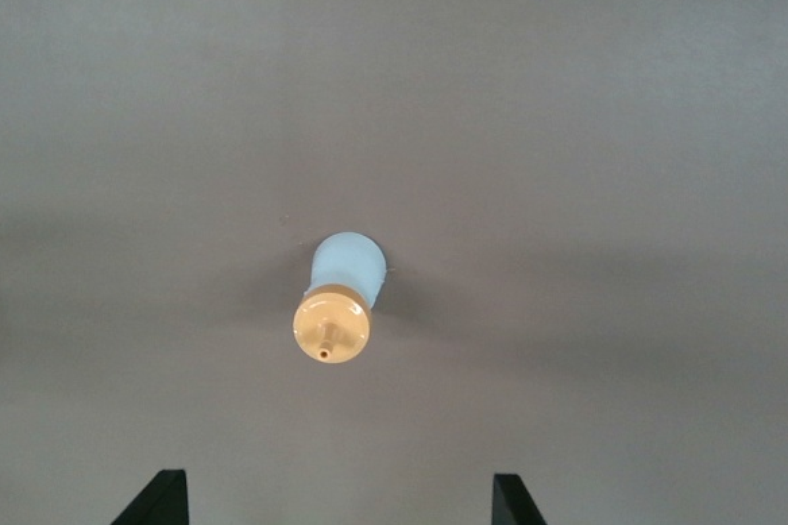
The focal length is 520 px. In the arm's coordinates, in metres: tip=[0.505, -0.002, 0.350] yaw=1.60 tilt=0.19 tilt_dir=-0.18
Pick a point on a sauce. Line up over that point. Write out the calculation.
Sauce: pixel (338, 308)
Where the gripper would land: (377, 249)
Error right in the picture ≈ -0.022 m
Error up in the picture ≈ -0.008 m
Picture right, in the arm's axes = (cos(yaw), sin(yaw)) = (cos(1.60), sin(1.60)) = (-0.029, 1.000)
Picture up, in the arm's axes = (-sin(yaw), cos(yaw)) = (-1.000, -0.029)
Move = error right × picture right + error up × picture up = -0.022 × (-0.029, 1.000) + (-0.008) × (-1.000, -0.029) = (0.009, -0.022) m
Target = tip + move = (0.505, -0.002) + (0.009, -0.022) = (0.514, -0.024) m
Distance to move = √(0.009² + (-0.022)²) = 0.024 m
Already lined up (within 0.02 m)? 0.024 ≥ 0.02, so no
